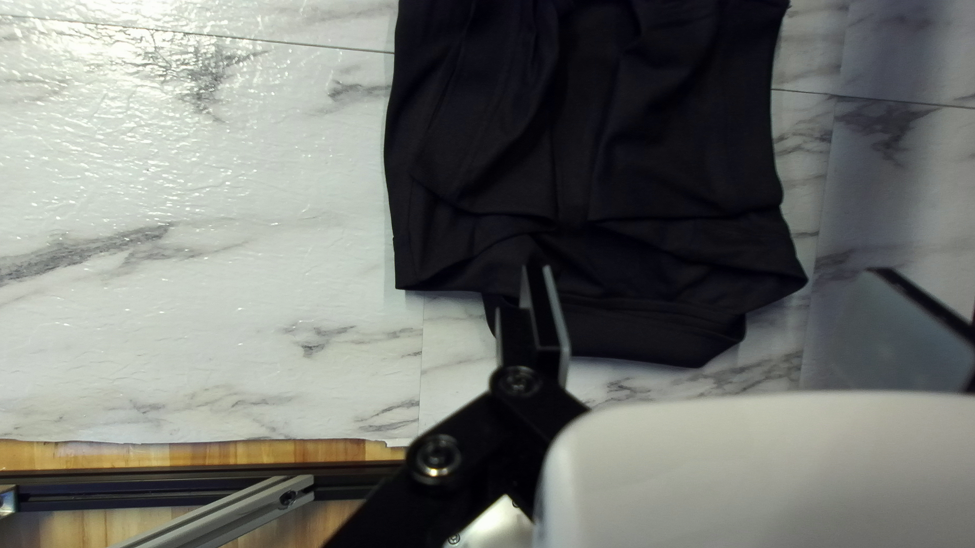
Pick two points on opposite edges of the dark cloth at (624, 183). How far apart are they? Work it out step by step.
Real size ≈ 27.8 cm
Endpoints: (387, 183), (780, 183)
Apparent size = 780 − 387 = 393 px
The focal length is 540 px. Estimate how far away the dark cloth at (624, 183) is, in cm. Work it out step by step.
Distance from the camera = focal length × real size / apparent size = 540 × 27.8 / 393 = 38.2 cm
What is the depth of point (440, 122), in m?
0.356
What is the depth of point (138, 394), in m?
0.364
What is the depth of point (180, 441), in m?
0.373
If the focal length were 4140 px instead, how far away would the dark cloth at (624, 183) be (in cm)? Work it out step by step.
Distance from the camera = focal length × real size / apparent size = 4140 × 27.8 / 393 = 292.9 cm
